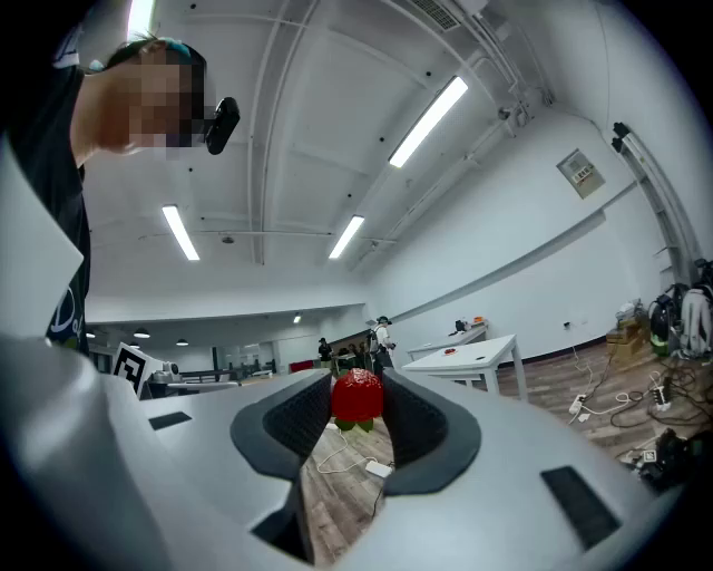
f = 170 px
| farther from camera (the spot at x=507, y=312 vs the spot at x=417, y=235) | The spot at x=417, y=235 |
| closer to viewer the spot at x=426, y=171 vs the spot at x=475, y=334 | The spot at x=475, y=334 |
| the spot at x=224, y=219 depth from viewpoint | 2.5 metres |
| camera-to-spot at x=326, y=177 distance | 2.4 metres |
